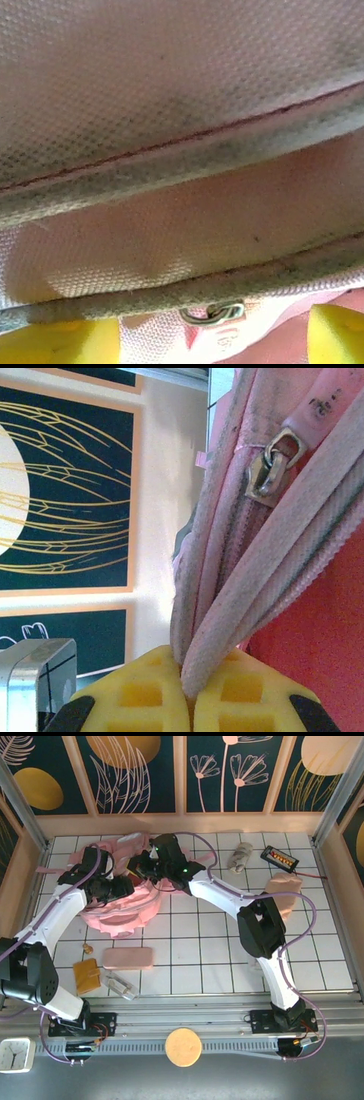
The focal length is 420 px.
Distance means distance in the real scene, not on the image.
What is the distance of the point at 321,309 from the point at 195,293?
1.27 inches

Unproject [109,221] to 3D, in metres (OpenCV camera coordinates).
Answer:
(-0.012, 0.006, 0.069)

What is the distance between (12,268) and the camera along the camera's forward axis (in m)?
0.07

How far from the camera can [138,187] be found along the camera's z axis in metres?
0.06

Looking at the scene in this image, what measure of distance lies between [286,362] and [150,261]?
84 millimetres

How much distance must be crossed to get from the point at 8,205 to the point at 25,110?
0.047ft

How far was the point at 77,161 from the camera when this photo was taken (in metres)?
0.06

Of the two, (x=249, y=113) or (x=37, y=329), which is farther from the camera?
(x=37, y=329)

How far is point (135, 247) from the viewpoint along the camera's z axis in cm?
6.8

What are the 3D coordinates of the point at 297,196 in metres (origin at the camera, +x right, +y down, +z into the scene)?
(0.018, 0.002, 0.063)

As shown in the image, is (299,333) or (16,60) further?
(299,333)

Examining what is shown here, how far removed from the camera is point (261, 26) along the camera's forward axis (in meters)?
0.06

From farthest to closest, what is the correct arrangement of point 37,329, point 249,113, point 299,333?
1. point 299,333
2. point 37,329
3. point 249,113

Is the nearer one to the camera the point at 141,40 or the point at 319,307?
the point at 141,40

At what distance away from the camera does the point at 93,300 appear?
7.3cm

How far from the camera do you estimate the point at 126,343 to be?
0.10 m

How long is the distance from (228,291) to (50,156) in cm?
3.4

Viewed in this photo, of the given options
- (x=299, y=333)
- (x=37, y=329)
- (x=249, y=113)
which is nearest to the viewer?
(x=249, y=113)

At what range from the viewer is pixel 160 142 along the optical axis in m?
0.06

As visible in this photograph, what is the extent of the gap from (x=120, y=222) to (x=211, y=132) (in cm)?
2.2

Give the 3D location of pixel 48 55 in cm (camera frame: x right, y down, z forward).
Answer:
(-1.9, -1.8, 6.0)

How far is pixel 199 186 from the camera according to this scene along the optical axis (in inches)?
2.60
